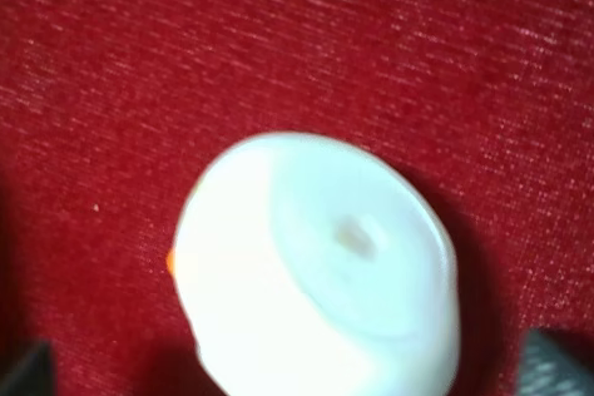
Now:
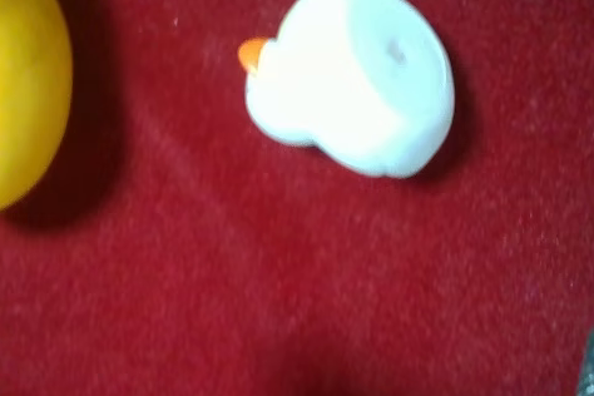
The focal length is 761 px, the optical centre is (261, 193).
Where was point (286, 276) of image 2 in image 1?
out of view
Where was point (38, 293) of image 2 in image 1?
out of view
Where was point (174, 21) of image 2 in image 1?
[95, 207]
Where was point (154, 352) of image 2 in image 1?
out of view
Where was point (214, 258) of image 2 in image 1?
out of view
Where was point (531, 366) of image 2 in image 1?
out of view
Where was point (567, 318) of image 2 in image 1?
out of view
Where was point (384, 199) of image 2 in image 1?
out of view
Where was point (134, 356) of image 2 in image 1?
out of view
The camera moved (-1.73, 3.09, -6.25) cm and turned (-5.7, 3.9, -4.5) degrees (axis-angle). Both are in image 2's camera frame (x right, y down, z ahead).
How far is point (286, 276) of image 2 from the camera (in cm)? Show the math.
Match in image 1: out of view, so can't triangulate
Estimated depth: about 20.8 cm
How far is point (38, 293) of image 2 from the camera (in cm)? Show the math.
Match in image 1: out of view, so can't triangulate
Estimated depth: about 22.1 cm
